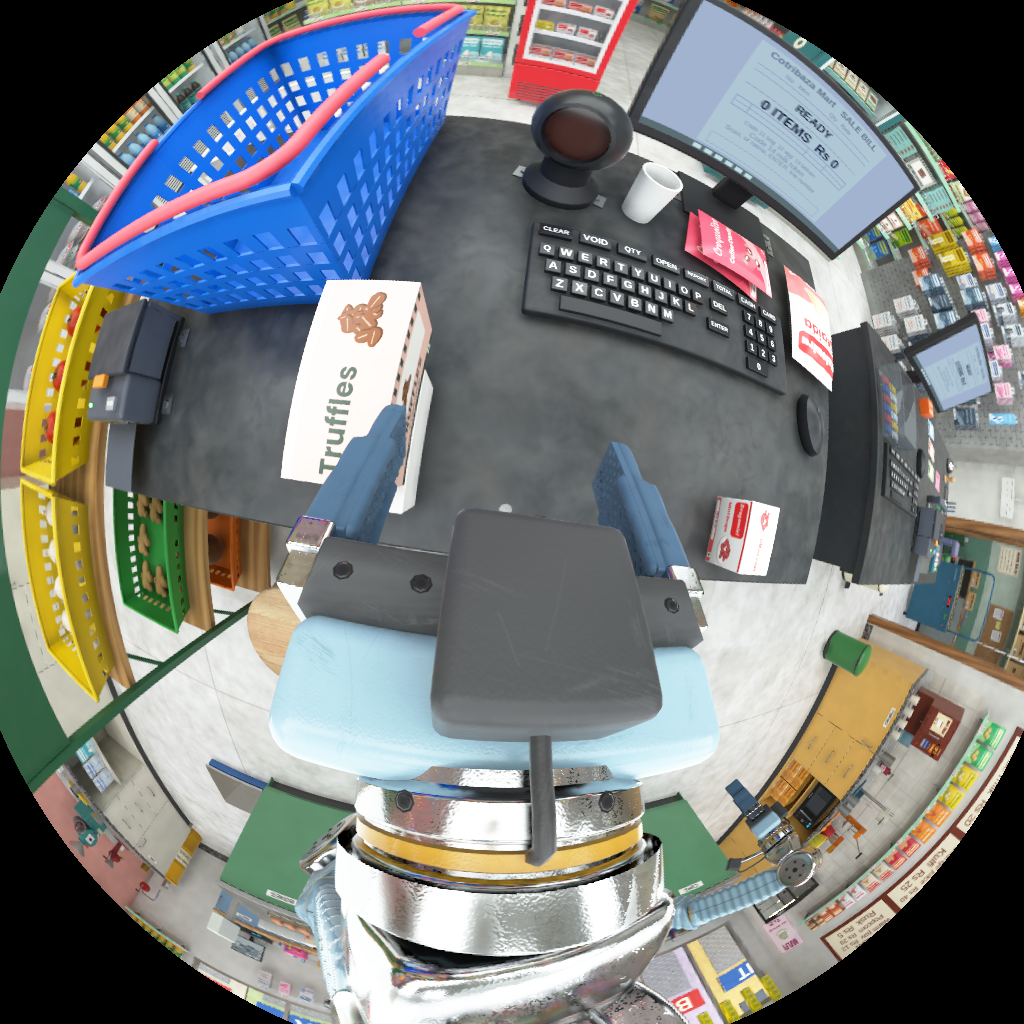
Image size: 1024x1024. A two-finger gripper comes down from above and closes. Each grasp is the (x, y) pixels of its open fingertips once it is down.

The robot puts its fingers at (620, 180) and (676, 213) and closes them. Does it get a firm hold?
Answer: No

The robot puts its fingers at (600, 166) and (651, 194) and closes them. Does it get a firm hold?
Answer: No

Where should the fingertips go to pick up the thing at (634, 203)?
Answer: [[628, 173], [677, 205]]

